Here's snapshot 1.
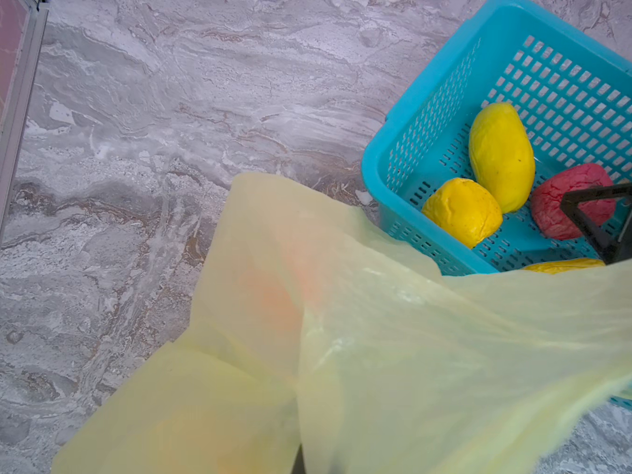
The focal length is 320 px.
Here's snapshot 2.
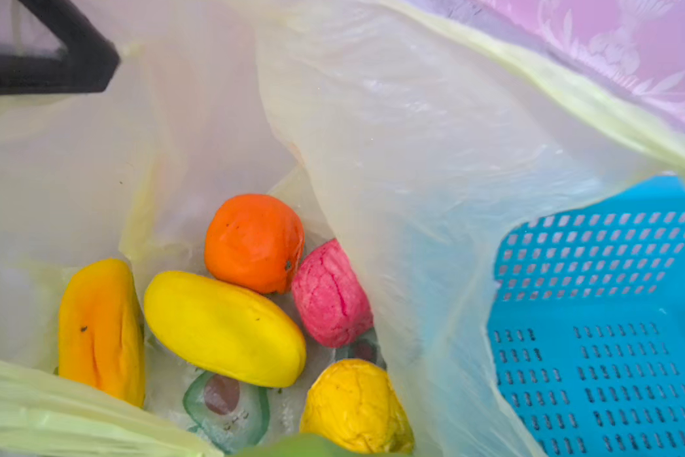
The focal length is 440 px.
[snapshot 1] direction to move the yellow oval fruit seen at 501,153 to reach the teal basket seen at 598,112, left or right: right
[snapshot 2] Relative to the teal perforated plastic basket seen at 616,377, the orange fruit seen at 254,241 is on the left in the image.
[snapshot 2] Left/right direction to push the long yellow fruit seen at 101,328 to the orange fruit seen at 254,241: right.
